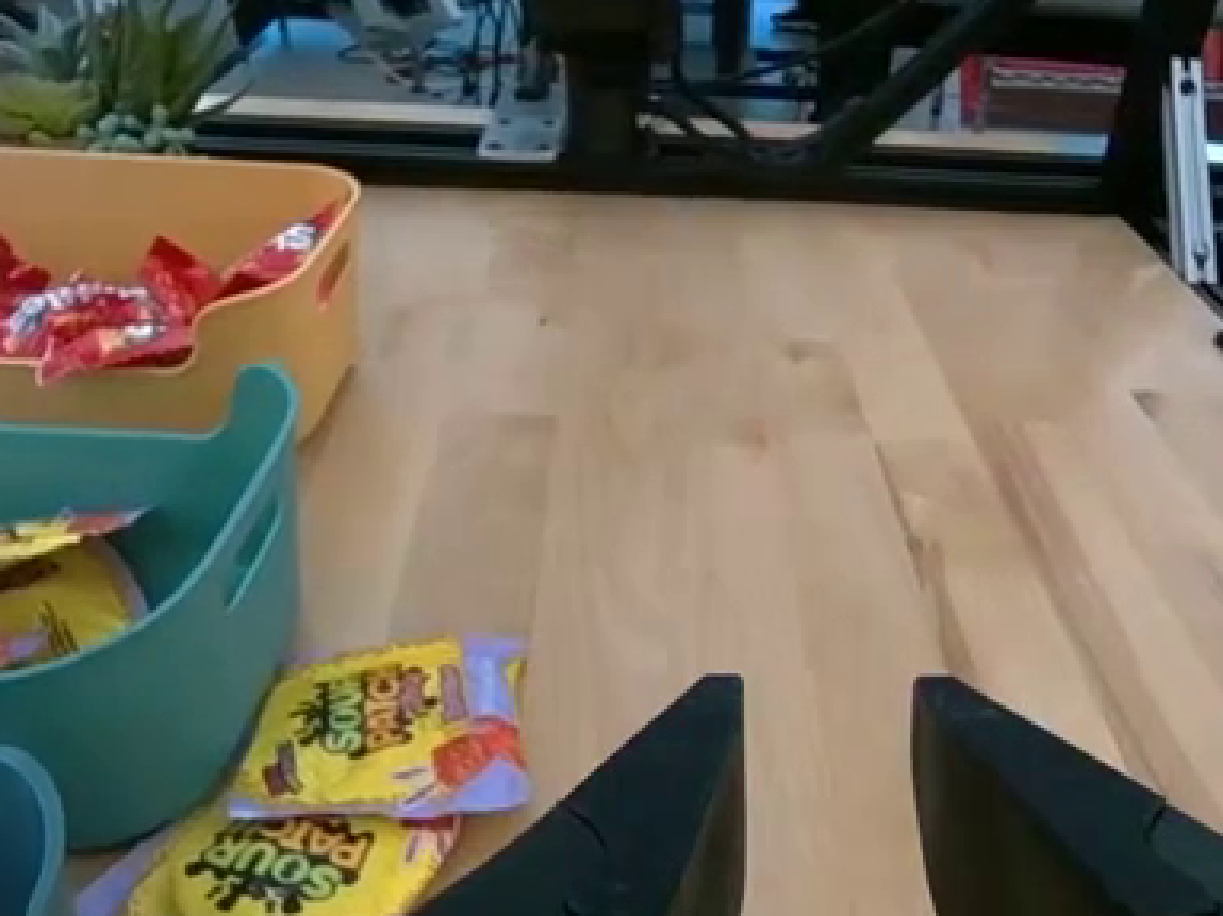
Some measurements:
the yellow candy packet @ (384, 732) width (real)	2.9 inches
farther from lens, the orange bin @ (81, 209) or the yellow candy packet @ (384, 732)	the orange bin
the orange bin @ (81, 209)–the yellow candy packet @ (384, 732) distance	12.8 inches
